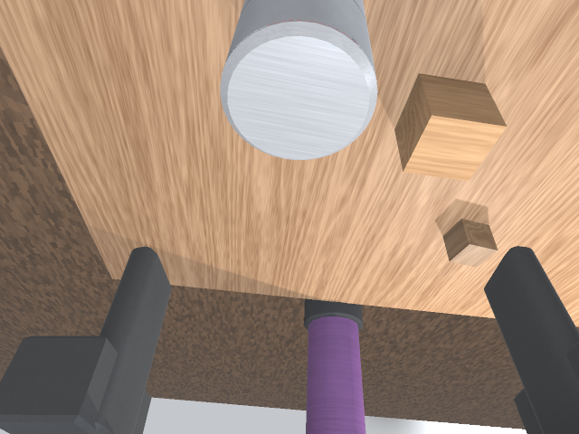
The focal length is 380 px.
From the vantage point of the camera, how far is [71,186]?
1.294ft

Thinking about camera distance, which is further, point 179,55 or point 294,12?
point 179,55

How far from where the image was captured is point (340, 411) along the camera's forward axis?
1.523 ft

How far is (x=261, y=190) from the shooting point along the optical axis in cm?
38.4

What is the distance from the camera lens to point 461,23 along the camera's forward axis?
0.822ft

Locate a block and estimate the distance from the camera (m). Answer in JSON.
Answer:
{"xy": [469, 243], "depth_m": 0.380}

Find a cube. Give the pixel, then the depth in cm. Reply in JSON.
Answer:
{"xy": [447, 127], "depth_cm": 25.3}

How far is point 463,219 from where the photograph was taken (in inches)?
15.77

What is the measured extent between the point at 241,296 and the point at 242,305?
0.118 meters

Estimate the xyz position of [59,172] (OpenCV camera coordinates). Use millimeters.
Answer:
(-918, -179, 1515)

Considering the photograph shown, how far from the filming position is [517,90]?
28.5 cm

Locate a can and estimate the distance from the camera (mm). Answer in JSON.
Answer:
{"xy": [299, 77], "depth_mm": 166}

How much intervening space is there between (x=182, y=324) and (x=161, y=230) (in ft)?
7.726

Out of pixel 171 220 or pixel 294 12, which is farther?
pixel 171 220

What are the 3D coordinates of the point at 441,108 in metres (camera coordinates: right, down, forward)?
(0.101, -0.072, 0.252)

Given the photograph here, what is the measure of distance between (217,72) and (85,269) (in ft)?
7.054

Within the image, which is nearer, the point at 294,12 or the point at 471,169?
the point at 294,12

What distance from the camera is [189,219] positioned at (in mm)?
426

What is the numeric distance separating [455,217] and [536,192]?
76 millimetres

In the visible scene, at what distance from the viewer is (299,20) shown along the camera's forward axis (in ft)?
0.501
